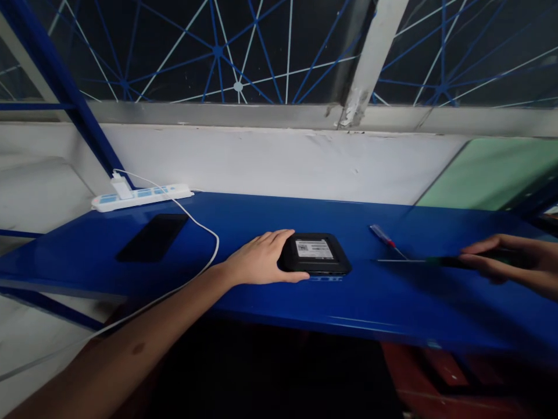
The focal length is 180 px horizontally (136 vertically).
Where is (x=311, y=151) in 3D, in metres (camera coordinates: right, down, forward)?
(0.079, -0.191, 0.463)

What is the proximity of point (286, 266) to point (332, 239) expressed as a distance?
0.123 metres

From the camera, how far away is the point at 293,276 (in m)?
0.287

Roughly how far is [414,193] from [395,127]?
242mm

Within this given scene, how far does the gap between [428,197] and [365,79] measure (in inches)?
17.04

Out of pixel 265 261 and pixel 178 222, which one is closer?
pixel 265 261

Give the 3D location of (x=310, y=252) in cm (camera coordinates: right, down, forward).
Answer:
(5.2, 9.9, 32.8)

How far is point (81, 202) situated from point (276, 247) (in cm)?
73.4

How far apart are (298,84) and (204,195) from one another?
450mm

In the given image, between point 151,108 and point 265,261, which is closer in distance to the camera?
point 265,261

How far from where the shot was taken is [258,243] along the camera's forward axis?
12.59 inches

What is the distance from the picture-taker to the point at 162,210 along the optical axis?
0.513 metres

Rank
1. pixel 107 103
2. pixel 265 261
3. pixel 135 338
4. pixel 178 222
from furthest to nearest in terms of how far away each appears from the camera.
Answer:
pixel 107 103 → pixel 178 222 → pixel 265 261 → pixel 135 338

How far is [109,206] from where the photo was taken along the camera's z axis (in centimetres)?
42.5

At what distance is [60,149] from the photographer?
48.7 centimetres

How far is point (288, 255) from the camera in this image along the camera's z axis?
0.314 metres

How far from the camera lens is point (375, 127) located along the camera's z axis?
49.9 centimetres

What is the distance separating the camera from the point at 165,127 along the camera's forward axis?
1.485 feet

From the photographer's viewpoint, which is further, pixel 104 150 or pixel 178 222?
pixel 104 150

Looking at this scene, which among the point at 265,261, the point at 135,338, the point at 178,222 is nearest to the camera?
the point at 135,338

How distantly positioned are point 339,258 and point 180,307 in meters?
0.248

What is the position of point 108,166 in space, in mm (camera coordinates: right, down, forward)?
(-498, -164, 477)

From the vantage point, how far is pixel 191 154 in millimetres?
483
